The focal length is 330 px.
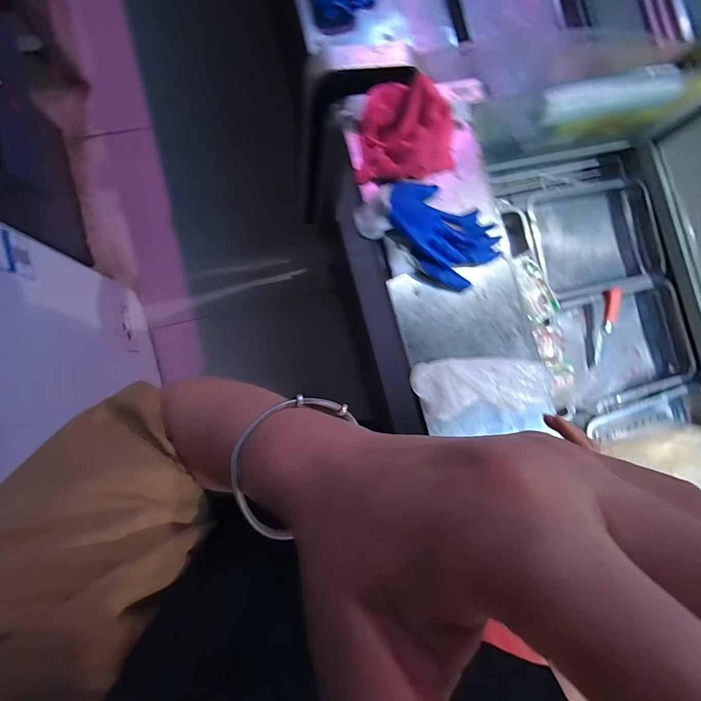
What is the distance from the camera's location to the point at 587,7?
0.907 metres

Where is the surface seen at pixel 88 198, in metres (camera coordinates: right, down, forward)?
(-0.978, -0.566, 1.218)

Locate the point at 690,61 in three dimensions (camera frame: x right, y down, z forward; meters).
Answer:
(0.809, -0.686, 0.776)

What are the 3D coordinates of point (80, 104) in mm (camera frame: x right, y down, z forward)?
(-1058, -967, 1282)

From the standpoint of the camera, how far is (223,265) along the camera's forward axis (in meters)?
1.443

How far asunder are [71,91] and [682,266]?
2130 mm

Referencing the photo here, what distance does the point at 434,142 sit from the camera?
53.5 cm

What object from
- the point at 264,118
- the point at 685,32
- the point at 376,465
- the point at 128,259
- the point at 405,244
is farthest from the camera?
the point at 264,118

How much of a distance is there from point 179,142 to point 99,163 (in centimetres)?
29.8

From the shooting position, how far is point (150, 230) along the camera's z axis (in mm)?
1281

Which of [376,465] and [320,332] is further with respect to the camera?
[320,332]

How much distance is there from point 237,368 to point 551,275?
1.222 metres

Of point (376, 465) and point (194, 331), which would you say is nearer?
point (376, 465)

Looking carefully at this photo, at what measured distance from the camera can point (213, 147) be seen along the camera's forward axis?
1.380 meters

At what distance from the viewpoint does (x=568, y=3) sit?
93.4cm

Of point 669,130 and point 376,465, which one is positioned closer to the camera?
point 376,465

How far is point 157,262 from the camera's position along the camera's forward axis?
1.298 m

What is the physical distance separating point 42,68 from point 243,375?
1275 millimetres

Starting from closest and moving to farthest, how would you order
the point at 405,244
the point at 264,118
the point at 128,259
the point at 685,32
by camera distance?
the point at 405,244 < the point at 685,32 < the point at 128,259 < the point at 264,118

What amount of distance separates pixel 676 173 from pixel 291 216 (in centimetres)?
137.6

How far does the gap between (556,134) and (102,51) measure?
5.545 ft

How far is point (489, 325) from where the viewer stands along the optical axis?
1.917 feet

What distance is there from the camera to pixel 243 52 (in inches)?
53.82
